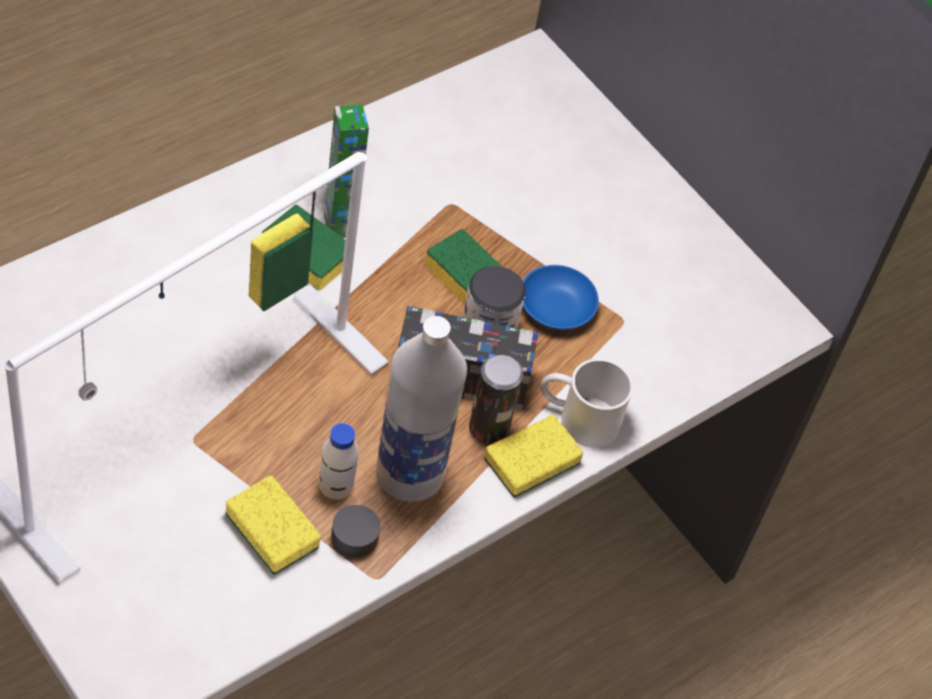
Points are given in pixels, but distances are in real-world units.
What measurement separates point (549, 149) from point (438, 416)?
66.2cm

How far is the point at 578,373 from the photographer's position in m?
2.49

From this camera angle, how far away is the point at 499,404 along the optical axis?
7.932 ft

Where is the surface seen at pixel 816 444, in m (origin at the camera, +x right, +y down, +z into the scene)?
(0.617, 0.166, 3.408)

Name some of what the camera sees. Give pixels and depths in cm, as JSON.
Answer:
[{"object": "bottle", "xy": [339, 462], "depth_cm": 235.5}]

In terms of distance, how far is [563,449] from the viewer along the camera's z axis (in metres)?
2.48

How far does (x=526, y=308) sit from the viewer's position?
2.60 meters

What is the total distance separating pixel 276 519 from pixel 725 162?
83.0 cm

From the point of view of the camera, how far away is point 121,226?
2633mm

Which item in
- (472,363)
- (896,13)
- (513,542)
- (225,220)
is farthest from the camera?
(513,542)

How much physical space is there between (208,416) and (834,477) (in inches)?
52.34

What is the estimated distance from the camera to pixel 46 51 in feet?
12.23

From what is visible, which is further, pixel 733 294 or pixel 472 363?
pixel 733 294

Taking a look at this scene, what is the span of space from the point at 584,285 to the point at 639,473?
2.389ft

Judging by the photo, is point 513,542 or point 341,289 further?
point 513,542

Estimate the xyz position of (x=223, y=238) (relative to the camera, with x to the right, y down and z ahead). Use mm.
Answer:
(-273, -125, 2187)

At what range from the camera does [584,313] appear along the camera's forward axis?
2.63m

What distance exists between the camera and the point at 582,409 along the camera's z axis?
2459 millimetres
